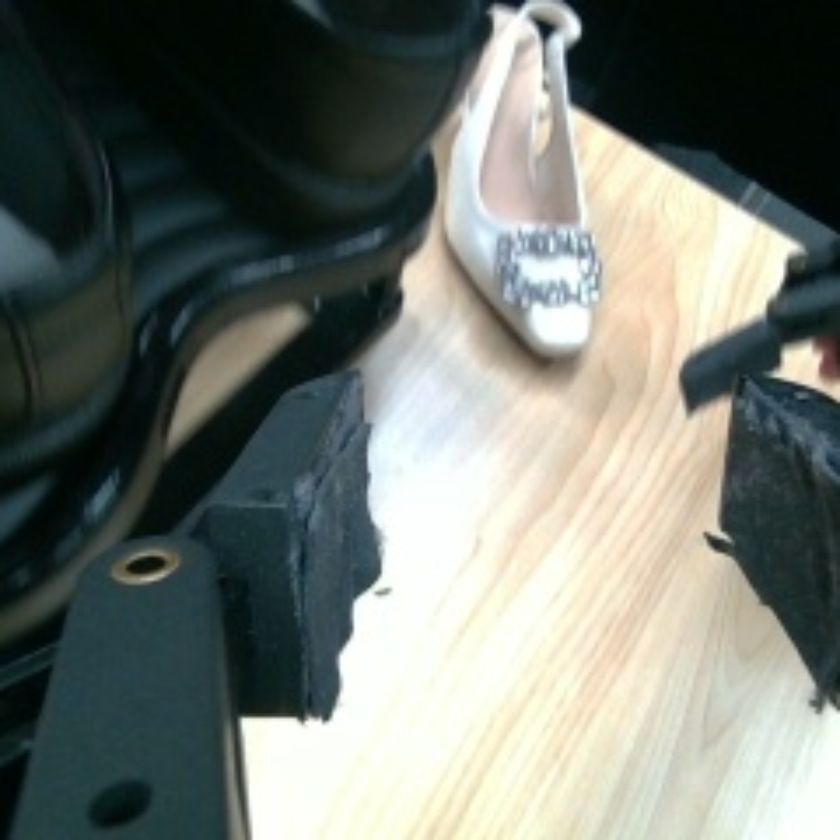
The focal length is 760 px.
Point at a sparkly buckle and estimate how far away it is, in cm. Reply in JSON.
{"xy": [547, 264], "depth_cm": 39.7}
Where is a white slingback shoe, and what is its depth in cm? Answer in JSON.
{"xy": [516, 201], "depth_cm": 43.8}
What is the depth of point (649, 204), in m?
0.516
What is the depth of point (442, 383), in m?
0.392
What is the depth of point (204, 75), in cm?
23.4
